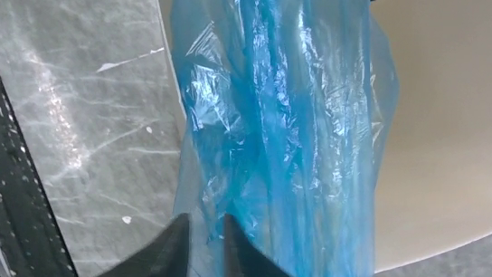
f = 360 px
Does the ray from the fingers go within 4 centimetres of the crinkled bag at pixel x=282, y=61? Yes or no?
no
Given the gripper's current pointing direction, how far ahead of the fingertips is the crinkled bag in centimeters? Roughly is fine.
5 centimetres
